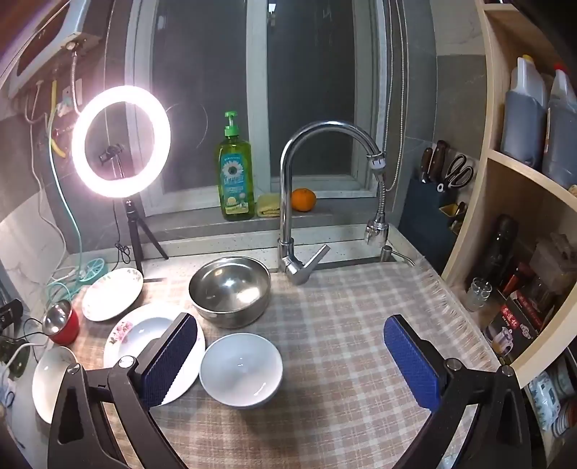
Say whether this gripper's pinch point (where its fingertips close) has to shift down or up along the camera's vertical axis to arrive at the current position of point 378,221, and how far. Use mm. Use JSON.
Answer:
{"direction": "up", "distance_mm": 94}

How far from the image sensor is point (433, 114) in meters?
0.46

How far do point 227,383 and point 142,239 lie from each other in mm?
504

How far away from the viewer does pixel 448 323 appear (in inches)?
14.01

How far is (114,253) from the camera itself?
0.55 metres

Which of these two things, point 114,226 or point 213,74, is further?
point 114,226

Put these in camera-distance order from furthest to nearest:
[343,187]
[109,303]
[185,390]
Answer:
[343,187], [109,303], [185,390]

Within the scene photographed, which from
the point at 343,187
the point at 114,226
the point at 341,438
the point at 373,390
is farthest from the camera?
the point at 343,187

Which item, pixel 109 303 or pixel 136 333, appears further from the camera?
pixel 109 303

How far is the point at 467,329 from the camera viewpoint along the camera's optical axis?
12.72 inches

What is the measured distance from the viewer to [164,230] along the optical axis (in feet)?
1.84

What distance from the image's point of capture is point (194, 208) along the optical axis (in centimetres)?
65.7

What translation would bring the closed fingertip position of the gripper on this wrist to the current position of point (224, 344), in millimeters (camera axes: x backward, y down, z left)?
(-157, 97, 94)

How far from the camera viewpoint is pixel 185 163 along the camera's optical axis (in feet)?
1.95

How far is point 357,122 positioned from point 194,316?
723 millimetres

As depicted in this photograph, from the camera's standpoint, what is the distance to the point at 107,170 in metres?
0.39

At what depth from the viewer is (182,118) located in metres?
0.52

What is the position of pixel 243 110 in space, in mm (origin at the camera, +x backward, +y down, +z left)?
(-545, -404, 134)

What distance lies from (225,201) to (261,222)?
113 millimetres

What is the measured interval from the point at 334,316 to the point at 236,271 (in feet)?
0.66

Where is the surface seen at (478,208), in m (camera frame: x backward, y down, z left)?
(-0.322, -0.084, -0.378)

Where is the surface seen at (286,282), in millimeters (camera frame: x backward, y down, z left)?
(-463, 68, 6)

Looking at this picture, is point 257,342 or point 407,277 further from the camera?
point 407,277

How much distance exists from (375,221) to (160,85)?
71.0cm

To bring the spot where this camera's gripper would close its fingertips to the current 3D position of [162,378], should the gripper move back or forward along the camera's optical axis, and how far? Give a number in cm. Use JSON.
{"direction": "back", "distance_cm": 6.1}

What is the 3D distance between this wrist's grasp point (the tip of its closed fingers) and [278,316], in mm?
274

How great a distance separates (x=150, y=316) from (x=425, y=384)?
16.78 inches
